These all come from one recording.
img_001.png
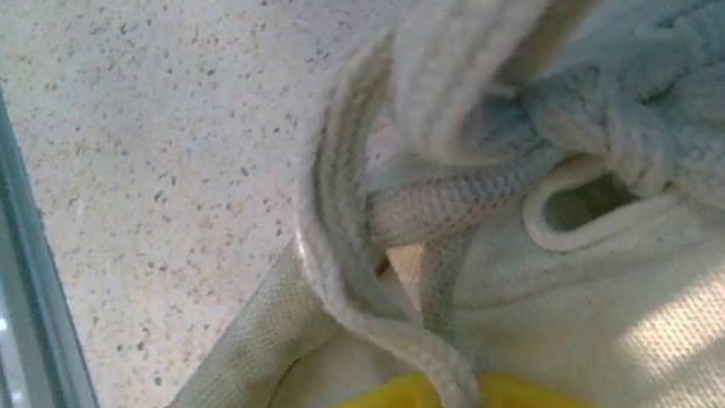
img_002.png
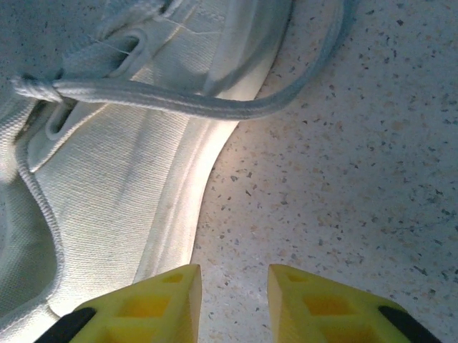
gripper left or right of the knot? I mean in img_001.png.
left
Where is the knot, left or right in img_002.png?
left
